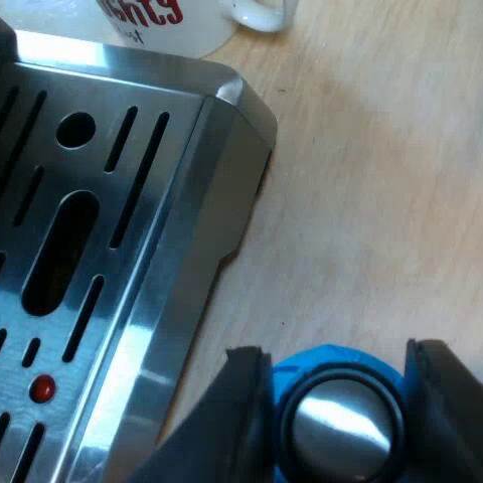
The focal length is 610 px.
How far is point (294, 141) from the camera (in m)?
0.33
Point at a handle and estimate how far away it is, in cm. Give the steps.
Pixel: (253, 17)
Edge pixels: (231, 16), (292, 16)
Apparent size = 292 − 231 = 61 px
Real size ≈ 3.4 cm
Depth = focal length × real size / apparent size = 610 × 3.4 / 61 = 34.0 cm
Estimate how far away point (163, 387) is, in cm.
26.0
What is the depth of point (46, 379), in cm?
24.2
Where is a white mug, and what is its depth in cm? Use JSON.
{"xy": [183, 27], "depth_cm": 33.2}
